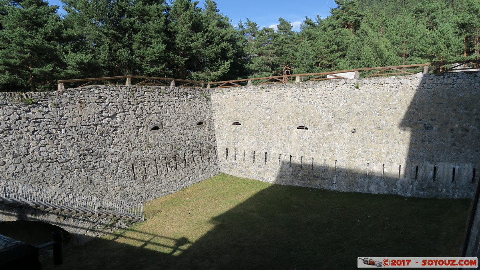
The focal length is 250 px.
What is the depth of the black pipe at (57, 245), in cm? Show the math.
Opposite edges: (57, 230), (57, 265)
Physical size: about 37.5 cm
Apparent size = 265 - 230 = 35 px
Depth = focal length * physical size / apparent size = 250 * 37.5 / 35 = 267.9 cm
